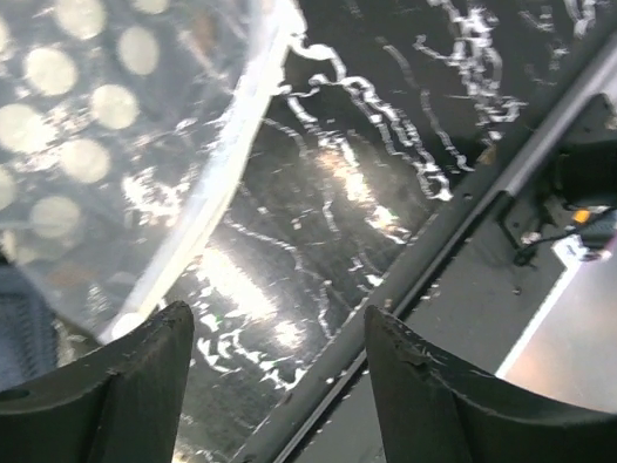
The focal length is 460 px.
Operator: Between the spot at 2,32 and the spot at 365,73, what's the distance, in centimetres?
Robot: 25.9
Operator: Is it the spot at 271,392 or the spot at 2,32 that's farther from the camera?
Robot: spot at 271,392
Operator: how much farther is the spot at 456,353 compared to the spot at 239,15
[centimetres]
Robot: 8.9
